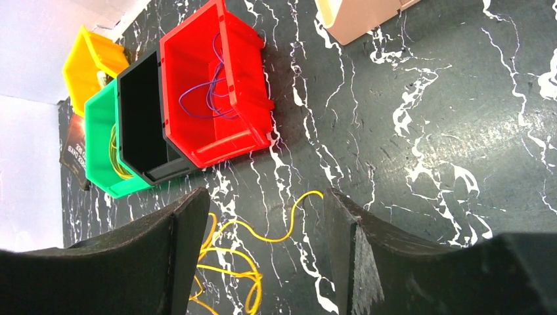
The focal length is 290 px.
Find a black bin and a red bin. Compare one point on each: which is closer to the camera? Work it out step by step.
Black bin: at (150, 155), depth: about 45.8 cm
Red bin: at (213, 39), depth: about 38.1 cm
Comparison: 38.1 < 45.8
Answer: red bin
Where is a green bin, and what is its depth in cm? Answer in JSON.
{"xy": [101, 105], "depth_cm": 51.4}
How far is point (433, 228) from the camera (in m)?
0.250
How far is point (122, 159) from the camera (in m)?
0.422
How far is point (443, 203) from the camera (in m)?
0.247
